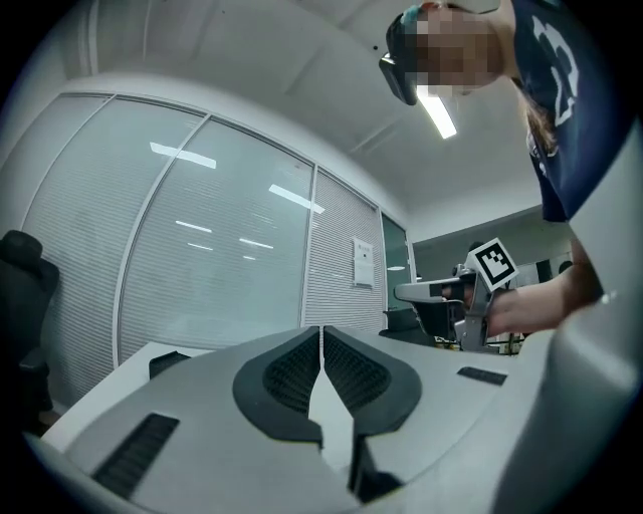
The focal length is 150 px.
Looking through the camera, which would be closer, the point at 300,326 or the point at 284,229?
the point at 300,326

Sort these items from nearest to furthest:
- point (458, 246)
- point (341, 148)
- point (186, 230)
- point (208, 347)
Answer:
point (208, 347) < point (186, 230) < point (341, 148) < point (458, 246)

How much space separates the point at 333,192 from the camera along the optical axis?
1518 millimetres

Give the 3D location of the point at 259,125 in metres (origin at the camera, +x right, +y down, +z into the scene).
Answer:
(-0.570, -1.203, 1.124)

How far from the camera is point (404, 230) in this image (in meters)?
2.50

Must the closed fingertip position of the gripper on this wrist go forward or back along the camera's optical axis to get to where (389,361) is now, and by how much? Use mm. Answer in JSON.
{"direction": "back", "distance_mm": 53}

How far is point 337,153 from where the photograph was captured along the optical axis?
1.76 metres

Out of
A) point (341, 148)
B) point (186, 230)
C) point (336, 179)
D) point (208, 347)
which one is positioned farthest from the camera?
point (341, 148)

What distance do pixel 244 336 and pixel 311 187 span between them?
4.222ft

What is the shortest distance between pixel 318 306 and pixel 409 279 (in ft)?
6.03

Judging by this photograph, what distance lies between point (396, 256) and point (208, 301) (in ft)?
7.36

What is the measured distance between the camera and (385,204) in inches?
86.70

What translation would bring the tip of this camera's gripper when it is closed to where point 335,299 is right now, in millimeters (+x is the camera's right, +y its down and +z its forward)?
(113, 328, 1100)

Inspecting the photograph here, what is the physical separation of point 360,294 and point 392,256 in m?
0.95

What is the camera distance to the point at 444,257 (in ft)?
9.37

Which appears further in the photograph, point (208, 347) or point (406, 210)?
point (406, 210)

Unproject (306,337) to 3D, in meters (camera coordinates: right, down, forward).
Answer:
(-0.008, 0.054, 0.089)

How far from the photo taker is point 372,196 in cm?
199.9

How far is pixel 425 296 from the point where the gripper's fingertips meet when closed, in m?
0.18

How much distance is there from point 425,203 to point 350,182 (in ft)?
5.91

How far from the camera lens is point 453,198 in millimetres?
2076

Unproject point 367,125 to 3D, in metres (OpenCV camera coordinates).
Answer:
(0.712, -1.938, 1.850)

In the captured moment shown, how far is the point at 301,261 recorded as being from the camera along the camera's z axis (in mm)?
1106

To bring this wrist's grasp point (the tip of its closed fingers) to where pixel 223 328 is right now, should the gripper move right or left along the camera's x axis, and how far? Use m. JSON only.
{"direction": "left", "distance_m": 0.534}

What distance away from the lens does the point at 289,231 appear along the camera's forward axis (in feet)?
3.61

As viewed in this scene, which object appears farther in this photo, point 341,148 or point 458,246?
point 458,246

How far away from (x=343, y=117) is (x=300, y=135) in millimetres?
916
